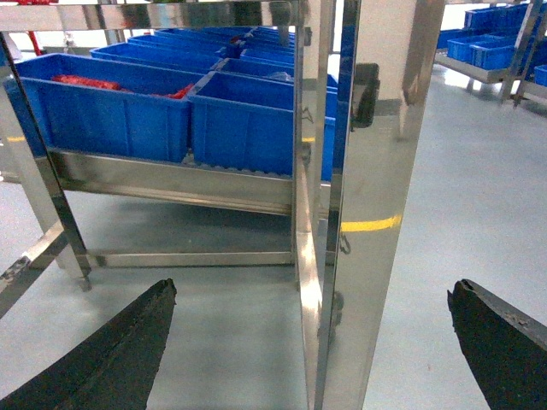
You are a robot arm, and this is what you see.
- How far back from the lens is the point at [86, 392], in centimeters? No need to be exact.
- 7 centimeters
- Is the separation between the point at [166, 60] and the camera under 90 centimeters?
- no
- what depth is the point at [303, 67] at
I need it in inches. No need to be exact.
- 25 inches
